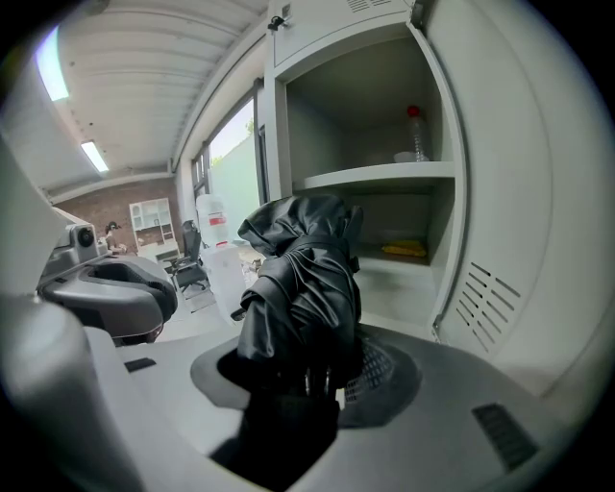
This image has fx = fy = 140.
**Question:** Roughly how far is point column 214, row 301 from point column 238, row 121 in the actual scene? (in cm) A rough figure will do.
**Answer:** Just about 242cm.

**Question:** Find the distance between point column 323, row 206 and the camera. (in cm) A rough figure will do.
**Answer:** Close to 13cm.

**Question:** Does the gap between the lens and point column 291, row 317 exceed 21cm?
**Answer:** no

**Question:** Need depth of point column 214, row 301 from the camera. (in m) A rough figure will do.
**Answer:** The camera is 1.75m from point column 214, row 301.

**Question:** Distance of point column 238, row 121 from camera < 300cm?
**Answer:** yes

